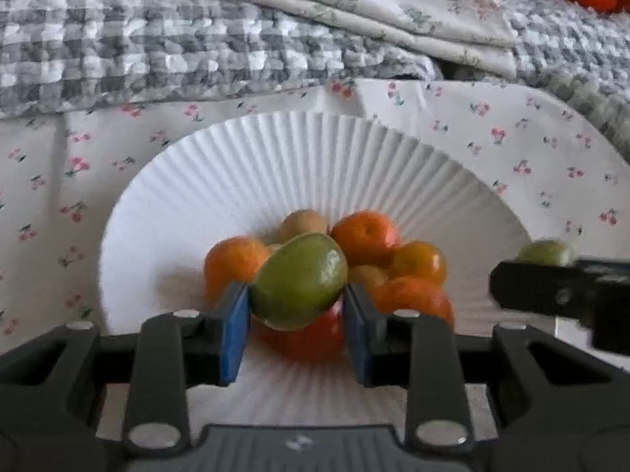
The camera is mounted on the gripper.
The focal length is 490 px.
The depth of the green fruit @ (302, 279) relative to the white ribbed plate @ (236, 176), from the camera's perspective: closer.
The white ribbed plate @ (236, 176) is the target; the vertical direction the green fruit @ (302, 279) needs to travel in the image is up.
